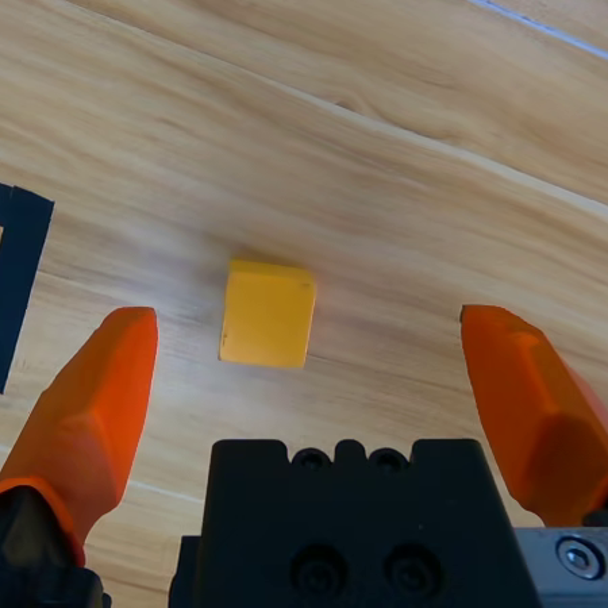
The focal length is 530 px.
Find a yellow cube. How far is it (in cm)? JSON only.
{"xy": [266, 312], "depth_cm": 22.9}
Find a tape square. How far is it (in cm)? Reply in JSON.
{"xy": [8, 288], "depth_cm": 25.8}
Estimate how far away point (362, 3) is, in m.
0.243
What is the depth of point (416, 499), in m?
0.073
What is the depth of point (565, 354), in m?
0.286
